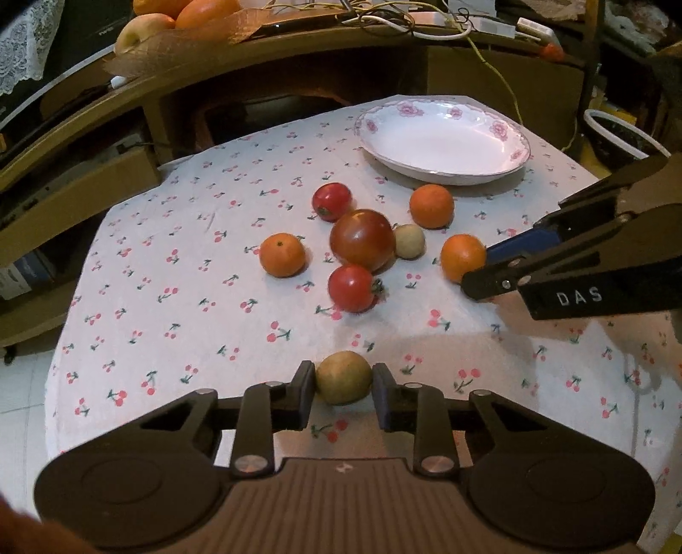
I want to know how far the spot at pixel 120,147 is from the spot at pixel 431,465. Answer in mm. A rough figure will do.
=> The distance is about 457 mm.
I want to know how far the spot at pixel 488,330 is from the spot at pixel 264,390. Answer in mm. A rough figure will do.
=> The distance is about 138 mm.
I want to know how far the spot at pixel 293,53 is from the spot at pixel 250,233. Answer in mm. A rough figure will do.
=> The distance is about 260 mm.
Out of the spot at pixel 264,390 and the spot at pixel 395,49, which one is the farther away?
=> The spot at pixel 395,49 is further away.
